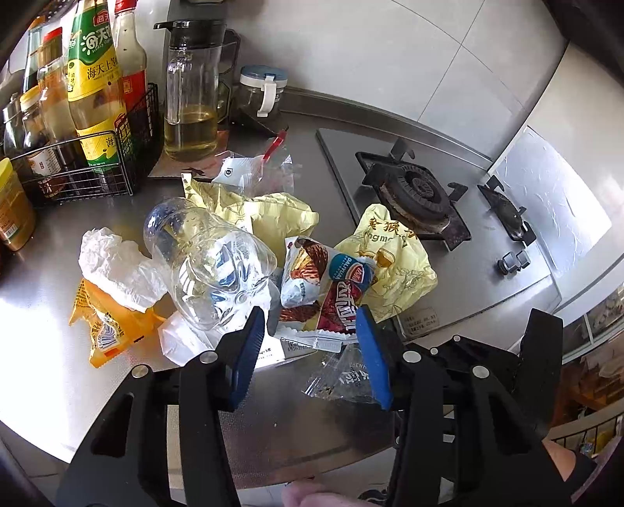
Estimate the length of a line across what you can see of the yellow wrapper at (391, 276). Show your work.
Actual size ≈ 10.3 cm
Edge pixels: (360, 221), (409, 307)
Size in pixels = √((409 − 360)² + (307 − 221)²) = 99 px
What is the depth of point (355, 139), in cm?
43.7
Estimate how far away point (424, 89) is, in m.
0.46
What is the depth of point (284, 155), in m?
0.26
